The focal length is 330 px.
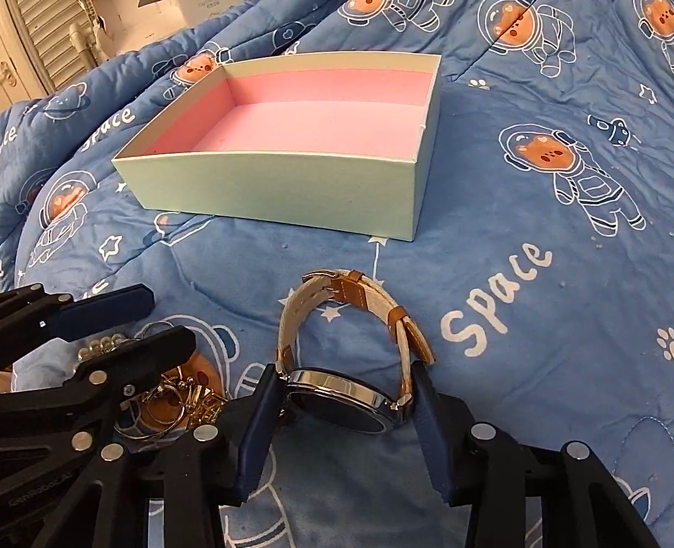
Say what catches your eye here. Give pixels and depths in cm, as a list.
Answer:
- watch (347, 396): 9.5 cm
- quilt (563, 299): 12.8 cm

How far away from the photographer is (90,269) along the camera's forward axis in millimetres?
185

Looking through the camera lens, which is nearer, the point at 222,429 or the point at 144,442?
the point at 222,429

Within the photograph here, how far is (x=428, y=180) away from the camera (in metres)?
0.186

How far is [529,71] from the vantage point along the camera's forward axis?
0.232 meters

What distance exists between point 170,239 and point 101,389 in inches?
4.92

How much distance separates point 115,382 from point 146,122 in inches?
11.79

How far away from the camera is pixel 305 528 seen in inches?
3.64

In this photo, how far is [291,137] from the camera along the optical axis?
0.773 feet

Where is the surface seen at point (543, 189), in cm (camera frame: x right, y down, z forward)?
(12.4, -5.2, 16.7)

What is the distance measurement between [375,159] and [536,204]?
0.344 feet

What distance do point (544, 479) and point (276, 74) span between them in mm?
316

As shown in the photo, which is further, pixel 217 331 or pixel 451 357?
pixel 217 331

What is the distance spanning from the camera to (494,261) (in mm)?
146

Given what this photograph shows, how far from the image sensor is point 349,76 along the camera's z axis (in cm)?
23.6

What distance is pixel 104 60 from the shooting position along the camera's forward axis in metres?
0.775

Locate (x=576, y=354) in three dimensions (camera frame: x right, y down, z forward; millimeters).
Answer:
(104, 34, 113)

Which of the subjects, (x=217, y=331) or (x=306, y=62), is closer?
(x=217, y=331)
